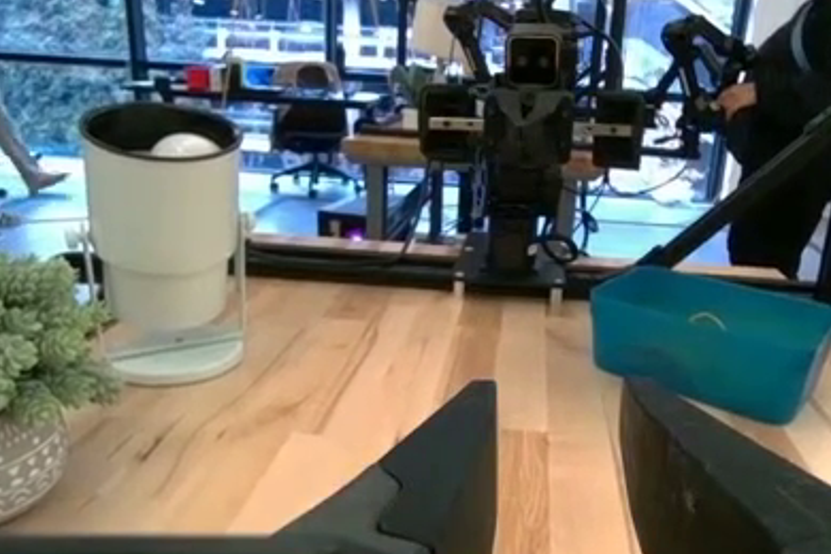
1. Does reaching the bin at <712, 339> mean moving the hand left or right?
Right!
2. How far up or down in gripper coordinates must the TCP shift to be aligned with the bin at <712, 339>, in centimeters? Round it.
Shift 16 cm down.
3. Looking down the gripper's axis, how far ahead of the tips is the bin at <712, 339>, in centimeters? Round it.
Still 39 cm.
